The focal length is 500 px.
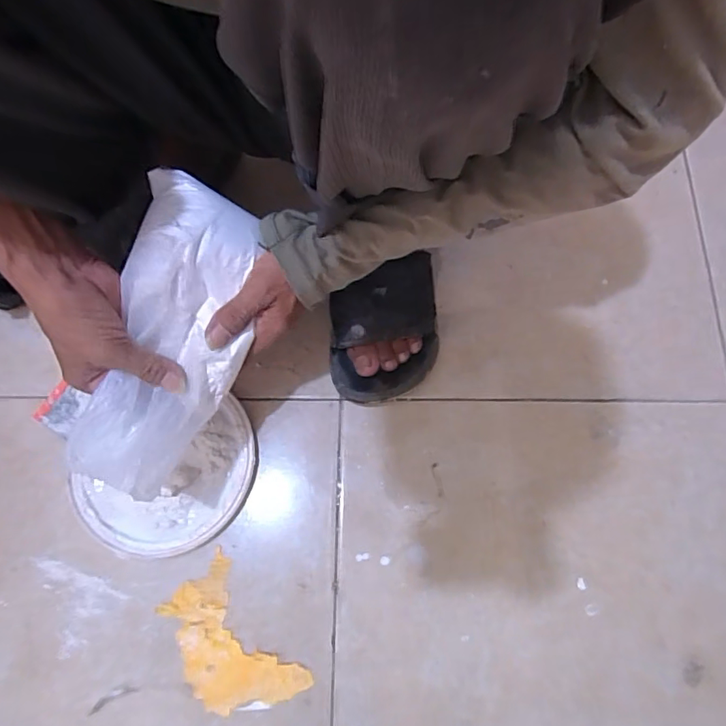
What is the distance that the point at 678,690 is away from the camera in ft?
1.44

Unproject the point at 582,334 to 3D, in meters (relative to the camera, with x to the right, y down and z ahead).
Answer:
(0.235, -0.030, 0.539)

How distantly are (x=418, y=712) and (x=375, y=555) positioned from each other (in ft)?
0.43

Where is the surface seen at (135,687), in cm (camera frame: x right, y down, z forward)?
(-20.0, 28.6, 44.3)

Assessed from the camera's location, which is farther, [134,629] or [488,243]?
[488,243]

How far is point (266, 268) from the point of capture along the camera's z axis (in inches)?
15.20

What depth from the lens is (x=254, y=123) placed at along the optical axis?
17.23 inches

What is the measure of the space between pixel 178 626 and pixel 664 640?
0.44 m

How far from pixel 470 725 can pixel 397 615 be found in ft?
0.34

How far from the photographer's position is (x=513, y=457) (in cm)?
49.5

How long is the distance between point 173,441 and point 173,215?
0.17m

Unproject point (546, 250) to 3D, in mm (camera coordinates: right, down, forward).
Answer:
(206, -126, 563)

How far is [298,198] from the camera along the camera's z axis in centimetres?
63.3

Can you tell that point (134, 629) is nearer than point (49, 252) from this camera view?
No

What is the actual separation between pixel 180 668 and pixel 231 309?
0.33 metres

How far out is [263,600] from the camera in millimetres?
461

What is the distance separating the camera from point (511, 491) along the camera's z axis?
1.592 feet

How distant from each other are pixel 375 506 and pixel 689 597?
0.966 feet

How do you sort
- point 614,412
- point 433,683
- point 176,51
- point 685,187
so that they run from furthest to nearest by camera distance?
1. point 685,187
2. point 614,412
3. point 433,683
4. point 176,51

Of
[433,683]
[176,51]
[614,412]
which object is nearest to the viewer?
[176,51]

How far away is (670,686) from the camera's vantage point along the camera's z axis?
0.44m

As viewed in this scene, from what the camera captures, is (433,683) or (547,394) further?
(547,394)

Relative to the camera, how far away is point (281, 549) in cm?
47.2
